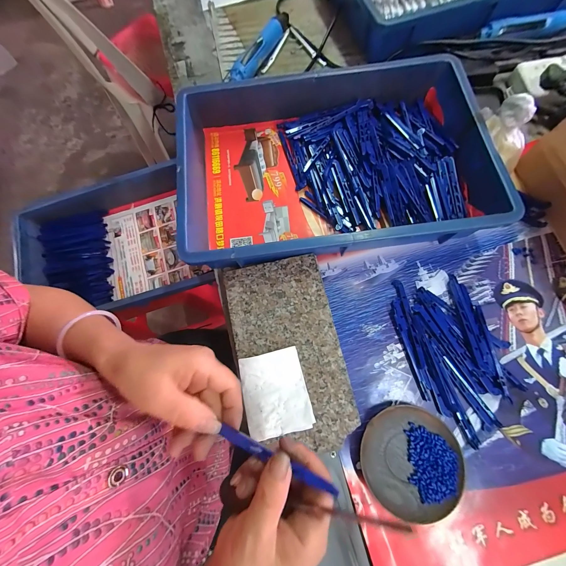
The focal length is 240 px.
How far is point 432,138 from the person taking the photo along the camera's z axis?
15.20 inches

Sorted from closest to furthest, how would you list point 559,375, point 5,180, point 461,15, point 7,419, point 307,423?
1. point 7,419
2. point 307,423
3. point 559,375
4. point 461,15
5. point 5,180

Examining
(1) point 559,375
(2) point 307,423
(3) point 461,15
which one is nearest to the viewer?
(2) point 307,423

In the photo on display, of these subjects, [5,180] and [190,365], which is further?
[5,180]

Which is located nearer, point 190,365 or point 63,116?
point 190,365

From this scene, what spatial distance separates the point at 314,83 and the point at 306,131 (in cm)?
6.5

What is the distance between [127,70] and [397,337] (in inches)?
37.44

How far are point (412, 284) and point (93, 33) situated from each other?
897 millimetres

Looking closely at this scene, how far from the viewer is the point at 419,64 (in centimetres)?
37.7

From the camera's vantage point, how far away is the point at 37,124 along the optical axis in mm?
1353

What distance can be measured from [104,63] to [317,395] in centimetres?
125.8

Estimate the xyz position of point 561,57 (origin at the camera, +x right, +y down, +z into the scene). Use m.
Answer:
(0.473, -0.383, 0.414)

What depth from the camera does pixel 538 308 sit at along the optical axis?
0.339 meters

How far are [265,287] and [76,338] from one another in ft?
0.701

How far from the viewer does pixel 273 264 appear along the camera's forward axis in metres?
0.348

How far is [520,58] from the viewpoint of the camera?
1.417 ft

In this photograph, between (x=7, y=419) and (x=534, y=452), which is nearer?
(x=7, y=419)

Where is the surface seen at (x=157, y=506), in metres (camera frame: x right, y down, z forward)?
(-0.112, 0.200, 0.218)

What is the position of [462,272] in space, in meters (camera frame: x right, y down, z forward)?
(0.265, -0.016, 0.360)

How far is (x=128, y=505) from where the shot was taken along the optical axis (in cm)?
20.6

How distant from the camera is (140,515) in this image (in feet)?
0.678

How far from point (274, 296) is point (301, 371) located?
0.103 m

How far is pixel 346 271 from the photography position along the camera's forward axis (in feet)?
1.201
